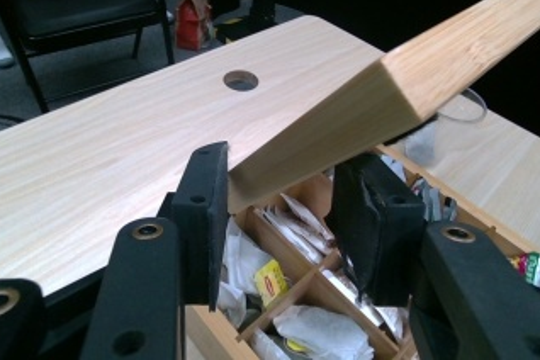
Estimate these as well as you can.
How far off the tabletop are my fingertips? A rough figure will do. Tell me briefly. The drop is 22 centimeters.
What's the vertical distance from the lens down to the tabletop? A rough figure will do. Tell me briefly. It's 31 centimeters up.
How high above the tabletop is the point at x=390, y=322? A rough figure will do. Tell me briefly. Its height is 6 centimeters.
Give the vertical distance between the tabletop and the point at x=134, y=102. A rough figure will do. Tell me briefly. It's 0 centimeters up.
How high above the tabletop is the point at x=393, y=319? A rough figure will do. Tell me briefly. Its height is 6 centimeters.
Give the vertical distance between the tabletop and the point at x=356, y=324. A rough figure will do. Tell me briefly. It's 7 centimeters up.
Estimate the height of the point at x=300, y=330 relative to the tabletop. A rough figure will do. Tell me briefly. It's 7 centimeters up.
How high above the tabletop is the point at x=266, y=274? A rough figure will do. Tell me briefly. It's 6 centimeters up.
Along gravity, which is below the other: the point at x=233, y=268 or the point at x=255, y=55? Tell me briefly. It's the point at x=255, y=55.
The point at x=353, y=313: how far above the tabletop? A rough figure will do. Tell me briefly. Its height is 7 centimeters.
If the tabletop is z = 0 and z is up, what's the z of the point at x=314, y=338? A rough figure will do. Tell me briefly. It's 7 centimeters up.
